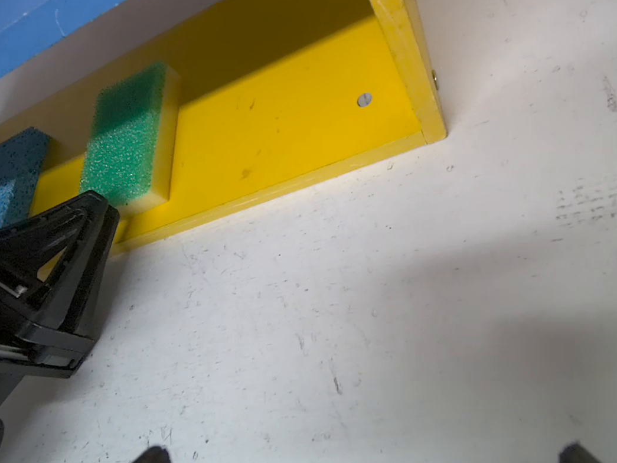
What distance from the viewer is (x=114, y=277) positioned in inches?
12.57

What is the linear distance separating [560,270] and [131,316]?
268 mm

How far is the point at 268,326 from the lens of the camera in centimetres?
23.4

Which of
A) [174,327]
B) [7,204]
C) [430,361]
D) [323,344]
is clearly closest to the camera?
[430,361]

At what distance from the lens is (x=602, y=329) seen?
0.490ft

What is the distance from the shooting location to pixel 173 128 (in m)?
0.33

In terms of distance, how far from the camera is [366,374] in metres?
0.20

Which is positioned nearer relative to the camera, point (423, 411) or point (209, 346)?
point (423, 411)

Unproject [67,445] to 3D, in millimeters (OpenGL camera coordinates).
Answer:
(-151, -128, -280)

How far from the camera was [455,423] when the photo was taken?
16.7cm

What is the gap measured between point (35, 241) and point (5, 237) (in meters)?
0.02

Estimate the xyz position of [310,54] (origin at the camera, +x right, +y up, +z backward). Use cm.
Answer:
(0.3, 11.6, -28.3)

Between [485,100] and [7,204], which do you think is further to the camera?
[7,204]

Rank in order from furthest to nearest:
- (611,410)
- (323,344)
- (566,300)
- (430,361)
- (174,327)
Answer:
1. (174,327)
2. (323,344)
3. (430,361)
4. (566,300)
5. (611,410)

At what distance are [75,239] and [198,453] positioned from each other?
0.460 ft

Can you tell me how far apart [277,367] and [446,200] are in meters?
0.12

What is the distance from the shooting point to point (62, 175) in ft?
1.27

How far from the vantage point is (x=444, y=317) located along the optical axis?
7.27 inches

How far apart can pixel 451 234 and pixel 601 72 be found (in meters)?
0.11

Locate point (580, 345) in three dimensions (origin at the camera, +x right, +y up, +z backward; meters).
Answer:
(0.114, -0.044, -0.152)

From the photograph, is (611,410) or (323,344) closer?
(611,410)

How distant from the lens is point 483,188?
19.7cm

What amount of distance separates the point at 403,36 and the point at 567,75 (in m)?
0.10
